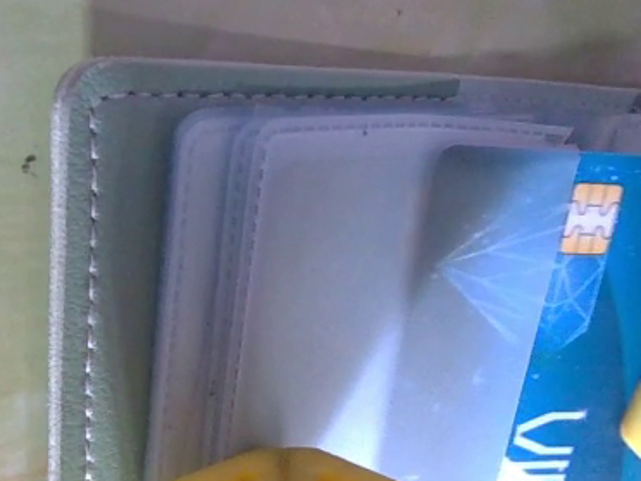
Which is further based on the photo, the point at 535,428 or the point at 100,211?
the point at 535,428

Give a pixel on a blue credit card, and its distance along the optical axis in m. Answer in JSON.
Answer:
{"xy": [586, 335], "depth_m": 0.113}

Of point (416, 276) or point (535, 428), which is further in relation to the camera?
point (535, 428)

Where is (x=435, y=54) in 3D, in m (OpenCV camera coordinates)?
(0.016, -0.026, 0.097)

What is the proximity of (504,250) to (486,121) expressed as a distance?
19mm

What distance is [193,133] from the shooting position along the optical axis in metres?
0.070

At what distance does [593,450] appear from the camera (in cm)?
12.0

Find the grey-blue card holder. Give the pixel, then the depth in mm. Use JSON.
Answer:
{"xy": [121, 318], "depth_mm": 77}

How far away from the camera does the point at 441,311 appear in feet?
0.336

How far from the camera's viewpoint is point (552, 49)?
11.2 centimetres

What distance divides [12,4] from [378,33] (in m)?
0.046

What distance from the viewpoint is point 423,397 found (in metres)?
0.107

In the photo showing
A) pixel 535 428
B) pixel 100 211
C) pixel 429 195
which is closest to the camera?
pixel 100 211

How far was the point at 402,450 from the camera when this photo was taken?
0.109 m

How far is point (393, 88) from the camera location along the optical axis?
0.308 feet

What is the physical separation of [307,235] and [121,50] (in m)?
0.030

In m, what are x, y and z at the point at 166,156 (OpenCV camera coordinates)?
(-0.017, -0.009, 0.073)

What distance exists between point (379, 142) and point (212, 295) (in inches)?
1.10

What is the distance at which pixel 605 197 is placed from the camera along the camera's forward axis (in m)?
0.104
